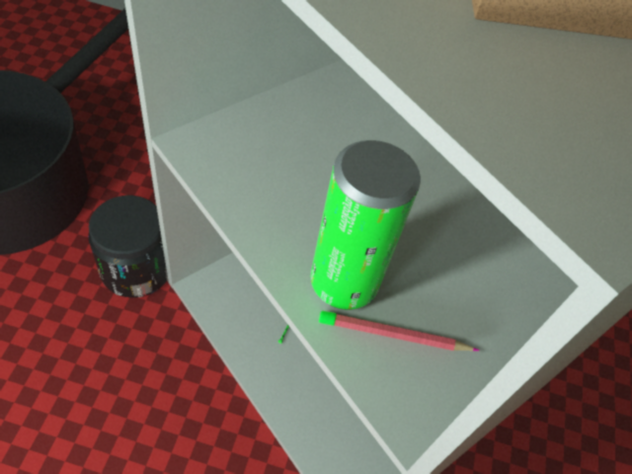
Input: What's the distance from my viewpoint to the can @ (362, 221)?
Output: 372 millimeters
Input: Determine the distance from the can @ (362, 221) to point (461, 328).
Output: 149 millimeters
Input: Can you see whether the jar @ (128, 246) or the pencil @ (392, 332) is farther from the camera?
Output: The jar
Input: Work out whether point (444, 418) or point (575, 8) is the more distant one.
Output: Point (444, 418)
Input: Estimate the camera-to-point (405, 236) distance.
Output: 512 millimeters
